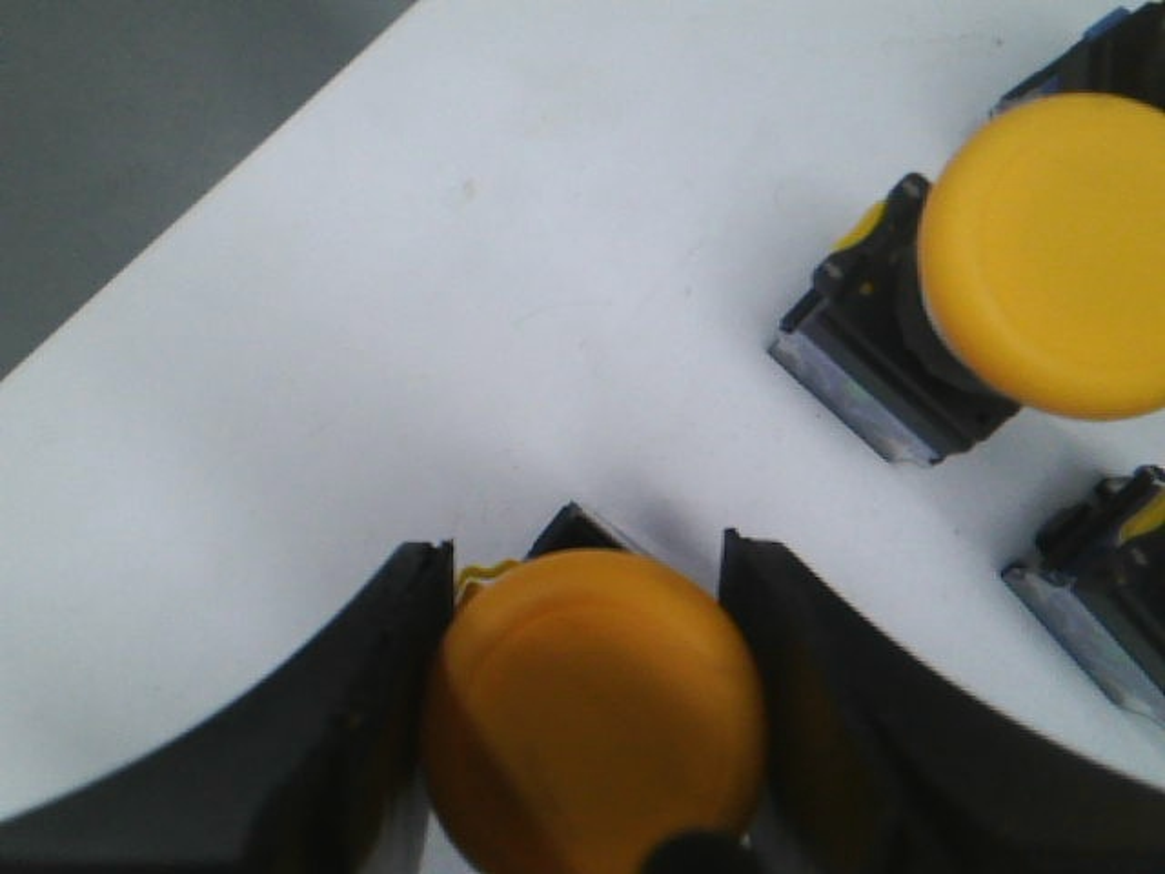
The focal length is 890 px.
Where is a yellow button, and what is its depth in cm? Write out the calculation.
Position in the image: (1042, 232)
Endpoints: (1042, 101), (1042, 408)
Span in pixels = 408 − 101 = 307 px
Physical span ≈ 3.6 cm
Distance from the camera = focal length × physical span / span in pixels = 890 × 3.6 / 307 = 10.4 cm
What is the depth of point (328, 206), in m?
0.178
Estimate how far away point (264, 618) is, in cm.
16.8
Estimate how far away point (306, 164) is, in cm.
17.9
